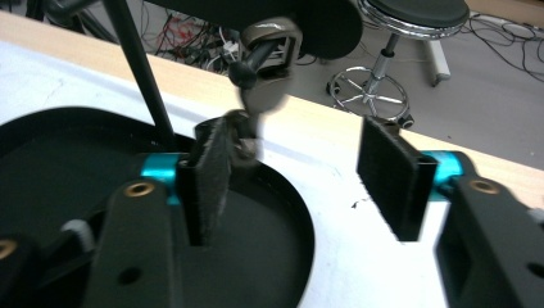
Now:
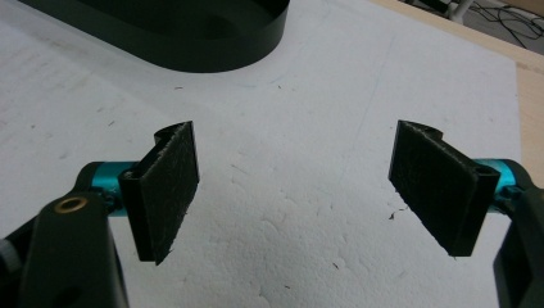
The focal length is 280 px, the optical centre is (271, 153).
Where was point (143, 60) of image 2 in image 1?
out of view
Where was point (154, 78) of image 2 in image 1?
out of view
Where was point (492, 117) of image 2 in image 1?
out of view
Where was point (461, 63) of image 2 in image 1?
hidden
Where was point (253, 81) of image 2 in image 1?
out of view
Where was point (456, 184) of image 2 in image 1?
on the gripper
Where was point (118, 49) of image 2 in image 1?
out of view
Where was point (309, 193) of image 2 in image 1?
out of view
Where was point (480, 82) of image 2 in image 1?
hidden
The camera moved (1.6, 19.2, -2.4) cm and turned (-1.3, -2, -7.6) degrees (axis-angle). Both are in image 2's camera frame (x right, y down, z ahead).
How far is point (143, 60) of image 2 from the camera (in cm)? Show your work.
In image 1: out of view, so can't triangulate
Depth ≈ 21.5 cm
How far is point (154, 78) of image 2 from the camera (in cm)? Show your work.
In image 1: out of view, so can't triangulate
Depth ≈ 20.6 cm
